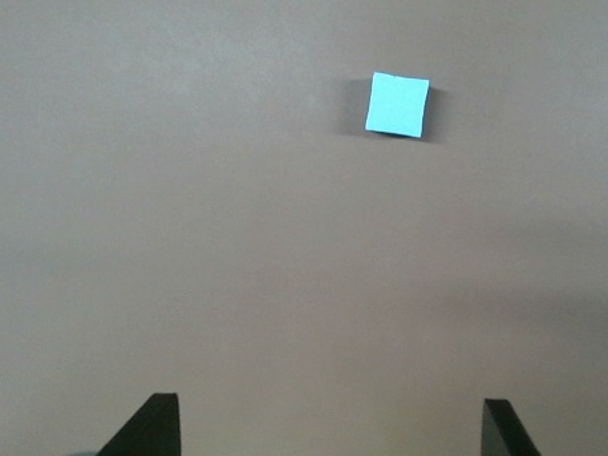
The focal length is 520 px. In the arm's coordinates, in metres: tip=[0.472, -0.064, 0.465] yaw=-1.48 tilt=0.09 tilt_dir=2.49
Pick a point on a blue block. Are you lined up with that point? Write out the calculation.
Blue block: at (396, 107)
Where the gripper would land: (379, 225)
Offset right in the image ≈ 0.021 m
Offset up in the image ≈ 0.134 m
Image right, in the arm's axes = (cos(yaw), sin(yaw)) = (cos(-1.48), sin(-1.48)) = (0.091, -0.996)
Image up, in the arm's axes = (-sin(yaw), cos(yaw)) = (0.996, 0.091)
Move = offset right × image right + offset up × image up = 0.021 × (0.091, -0.996) + 0.134 × (0.996, 0.091) = (0.135, -0.009) m
New position = tip + move = (0.472, -0.064) + (0.135, -0.009) = (0.607, -0.073) m
Distance to move = √(0.135² + (-0.009)²) = 0.135 m
Lined up (within 0.02 m)? 0.135 ≥ 0.02, so no
